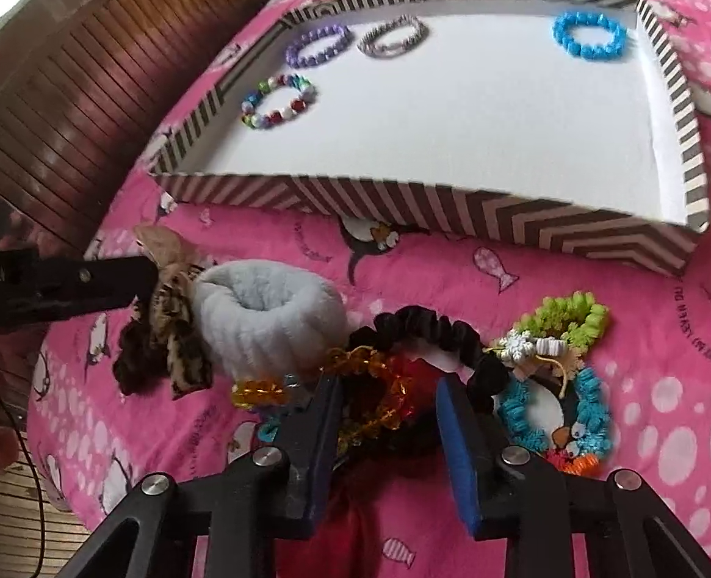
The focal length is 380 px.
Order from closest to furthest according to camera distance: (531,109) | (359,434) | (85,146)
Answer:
(359,434)
(531,109)
(85,146)

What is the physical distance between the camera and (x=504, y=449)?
0.07 metres

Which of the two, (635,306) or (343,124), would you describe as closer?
(635,306)

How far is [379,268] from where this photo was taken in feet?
0.57

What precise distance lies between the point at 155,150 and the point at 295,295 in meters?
0.31

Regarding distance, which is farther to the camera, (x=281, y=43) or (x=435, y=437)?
(x=281, y=43)

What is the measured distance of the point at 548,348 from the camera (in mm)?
115

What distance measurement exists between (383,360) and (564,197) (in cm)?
11.1

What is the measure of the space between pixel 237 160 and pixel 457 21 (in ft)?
0.69

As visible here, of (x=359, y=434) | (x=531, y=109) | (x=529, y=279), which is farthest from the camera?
(x=531, y=109)

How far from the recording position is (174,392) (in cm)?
16.2

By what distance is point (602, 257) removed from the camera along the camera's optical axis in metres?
0.13

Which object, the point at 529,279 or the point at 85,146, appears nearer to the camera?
the point at 529,279

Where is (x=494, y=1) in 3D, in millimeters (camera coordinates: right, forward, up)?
(106, 221, 232)

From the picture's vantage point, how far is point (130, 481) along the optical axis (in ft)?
0.58

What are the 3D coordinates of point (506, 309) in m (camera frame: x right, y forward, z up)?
(0.060, 0.142, -0.008)

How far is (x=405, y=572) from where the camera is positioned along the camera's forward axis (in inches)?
4.37

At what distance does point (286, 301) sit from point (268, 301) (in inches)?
0.55

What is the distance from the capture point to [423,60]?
0.760 feet

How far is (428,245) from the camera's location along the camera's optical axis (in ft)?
0.55

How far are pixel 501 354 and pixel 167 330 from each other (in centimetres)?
14.0

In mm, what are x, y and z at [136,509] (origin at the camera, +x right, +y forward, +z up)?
(-44, 56, -43)

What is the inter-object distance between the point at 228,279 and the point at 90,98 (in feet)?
1.49
